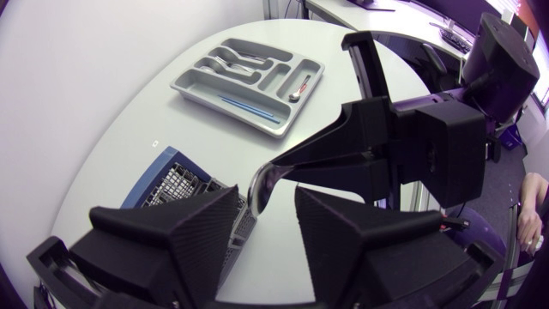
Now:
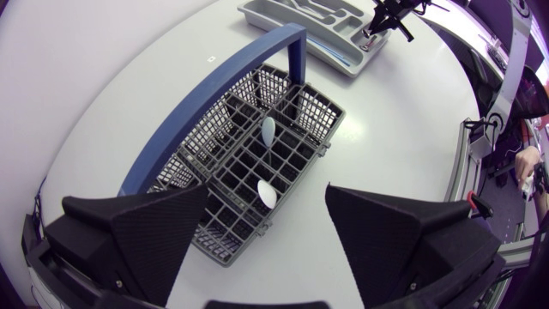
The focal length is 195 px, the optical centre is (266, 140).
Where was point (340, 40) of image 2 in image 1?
[266, 98]
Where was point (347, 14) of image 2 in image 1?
[275, 62]
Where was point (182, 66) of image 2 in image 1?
[132, 153]
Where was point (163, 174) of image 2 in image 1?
hidden
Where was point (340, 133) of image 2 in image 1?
[272, 199]
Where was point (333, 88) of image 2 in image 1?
[262, 153]
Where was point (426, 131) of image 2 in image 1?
hidden
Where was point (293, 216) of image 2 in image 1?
[240, 281]
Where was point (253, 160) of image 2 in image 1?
hidden
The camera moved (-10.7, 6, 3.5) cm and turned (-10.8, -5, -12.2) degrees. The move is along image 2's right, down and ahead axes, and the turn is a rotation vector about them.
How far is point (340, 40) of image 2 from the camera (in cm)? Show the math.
Match in image 1: (266, 98)
Lens distortion: too large to triangulate
Estimated depth: about 39.1 cm
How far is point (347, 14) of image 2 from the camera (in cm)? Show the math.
Match in image 1: (275, 62)
Lens distortion: too large to triangulate
Estimated depth: about 42.4 cm
